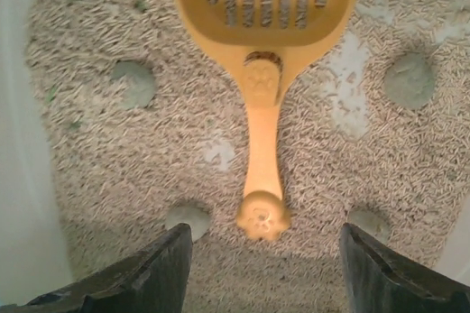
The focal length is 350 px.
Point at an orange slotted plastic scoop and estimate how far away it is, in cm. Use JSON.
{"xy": [262, 56], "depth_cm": 19.4}
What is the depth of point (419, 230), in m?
0.27
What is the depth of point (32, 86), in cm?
21.0
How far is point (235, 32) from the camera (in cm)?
21.2
